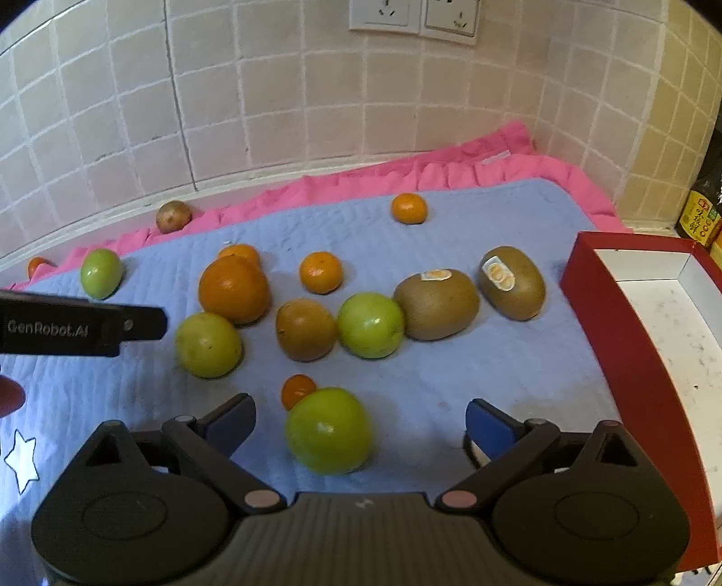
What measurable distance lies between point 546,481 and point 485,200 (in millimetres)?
409

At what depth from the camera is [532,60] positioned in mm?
342

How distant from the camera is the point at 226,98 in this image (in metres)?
0.30

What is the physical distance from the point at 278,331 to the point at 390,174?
0.27 m

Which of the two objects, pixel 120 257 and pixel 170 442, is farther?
pixel 120 257

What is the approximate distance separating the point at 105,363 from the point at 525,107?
62.3cm

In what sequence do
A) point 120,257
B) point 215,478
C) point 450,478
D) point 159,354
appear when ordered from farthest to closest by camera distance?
1. point 120,257
2. point 159,354
3. point 450,478
4. point 215,478

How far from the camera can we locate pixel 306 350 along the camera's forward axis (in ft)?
0.74

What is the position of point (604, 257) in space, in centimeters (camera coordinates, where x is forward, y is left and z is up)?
(27.5, -24.5, 6.4)

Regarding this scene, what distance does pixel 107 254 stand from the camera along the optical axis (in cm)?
27.2

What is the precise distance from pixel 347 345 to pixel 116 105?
38.2 cm

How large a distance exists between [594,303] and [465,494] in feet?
0.87

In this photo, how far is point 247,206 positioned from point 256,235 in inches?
2.73

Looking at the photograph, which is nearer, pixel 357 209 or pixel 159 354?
pixel 159 354

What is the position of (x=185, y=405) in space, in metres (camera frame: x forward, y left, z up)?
(0.210, 0.124, -0.059)

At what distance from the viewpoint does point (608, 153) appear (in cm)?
32.1

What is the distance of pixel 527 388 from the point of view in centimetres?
22.7

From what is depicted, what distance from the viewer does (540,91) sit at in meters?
0.38

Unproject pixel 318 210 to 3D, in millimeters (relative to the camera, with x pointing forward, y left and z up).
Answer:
(365, 49, 123)

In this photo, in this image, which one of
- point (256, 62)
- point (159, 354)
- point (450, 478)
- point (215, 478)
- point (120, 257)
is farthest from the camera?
point (120, 257)

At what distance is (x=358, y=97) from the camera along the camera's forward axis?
35.2 cm

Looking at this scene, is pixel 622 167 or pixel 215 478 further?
pixel 622 167

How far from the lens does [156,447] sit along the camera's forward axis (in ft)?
0.25
